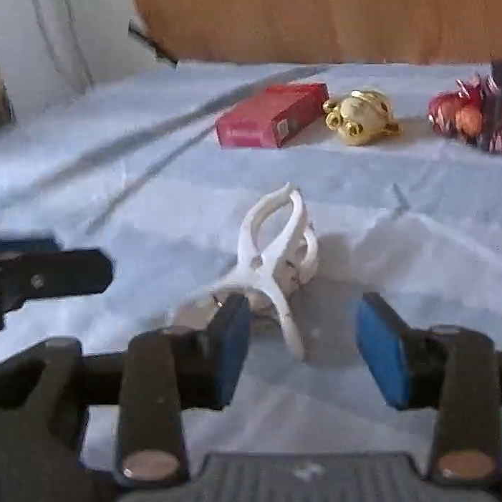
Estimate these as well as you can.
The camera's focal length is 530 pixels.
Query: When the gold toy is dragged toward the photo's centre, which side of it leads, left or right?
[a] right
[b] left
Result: b
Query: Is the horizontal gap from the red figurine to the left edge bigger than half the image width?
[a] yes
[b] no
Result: a
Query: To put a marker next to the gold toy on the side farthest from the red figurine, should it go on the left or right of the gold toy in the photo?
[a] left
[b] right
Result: a
